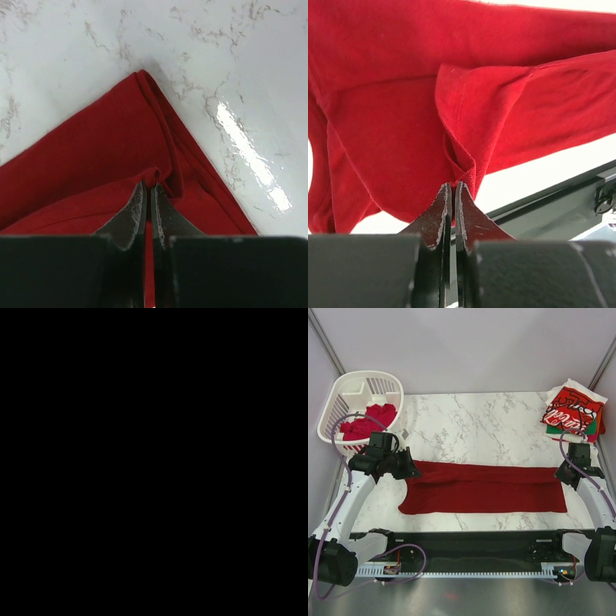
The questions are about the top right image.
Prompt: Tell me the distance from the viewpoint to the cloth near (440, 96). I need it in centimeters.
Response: It's 27.8 centimeters away.

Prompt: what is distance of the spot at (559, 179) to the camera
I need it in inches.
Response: It's roughly 17.8 inches from the lens.

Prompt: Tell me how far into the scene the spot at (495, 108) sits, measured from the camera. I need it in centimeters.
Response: Its depth is about 31.3 centimeters.

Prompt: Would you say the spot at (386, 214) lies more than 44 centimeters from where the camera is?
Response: No

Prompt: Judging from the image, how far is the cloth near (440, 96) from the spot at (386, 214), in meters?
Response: Around 0.157 meters, point to point.

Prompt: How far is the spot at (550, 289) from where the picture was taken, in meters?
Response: That's 0.030 meters.

